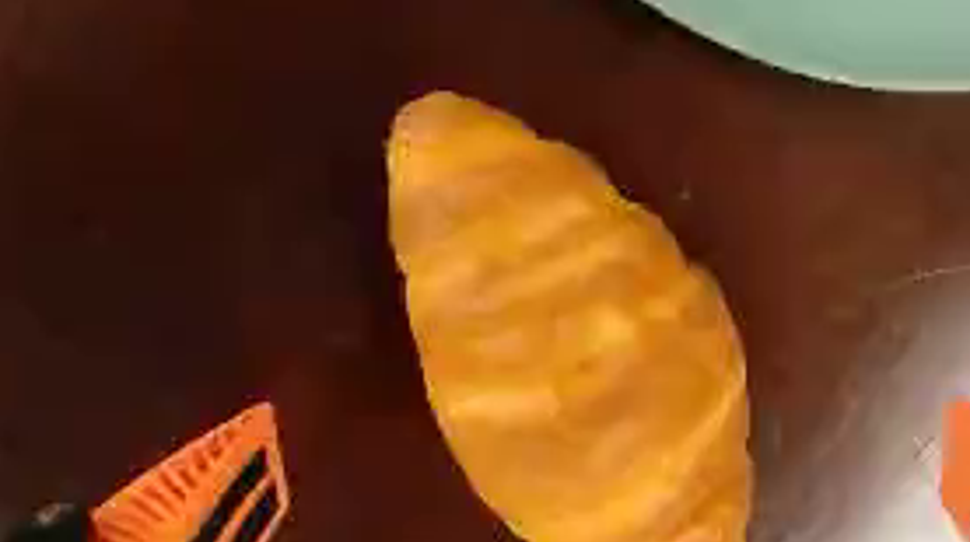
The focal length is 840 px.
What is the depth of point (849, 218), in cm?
21.5
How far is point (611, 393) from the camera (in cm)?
16.4
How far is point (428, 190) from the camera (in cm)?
17.3
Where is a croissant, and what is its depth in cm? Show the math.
Position in the image: (583, 351)
Edges: (451, 440), (723, 304)
Size in pixels = √((723 - 451)² + (440 - 304)²) = 304 px
Actual size ≈ 6.3 cm
Distance = focal length × actual size / size in pixels = 840 × 6.3 / 304 = 17.4 cm
